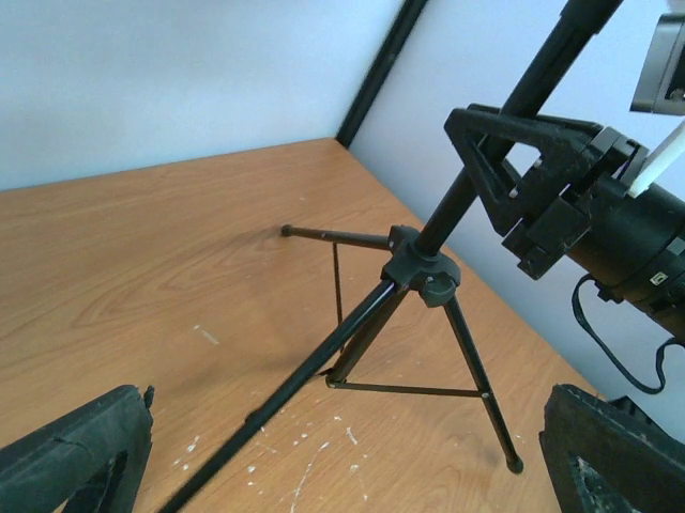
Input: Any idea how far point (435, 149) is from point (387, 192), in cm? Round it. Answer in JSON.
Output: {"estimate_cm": 12}
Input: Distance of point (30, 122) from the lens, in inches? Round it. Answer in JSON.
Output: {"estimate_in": 18}
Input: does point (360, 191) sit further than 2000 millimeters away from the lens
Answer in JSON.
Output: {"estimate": false}
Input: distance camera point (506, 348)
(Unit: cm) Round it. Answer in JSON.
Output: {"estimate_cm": 67}
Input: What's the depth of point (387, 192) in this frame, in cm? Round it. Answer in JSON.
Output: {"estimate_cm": 83}
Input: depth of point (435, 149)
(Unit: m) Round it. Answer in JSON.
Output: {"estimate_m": 0.80}
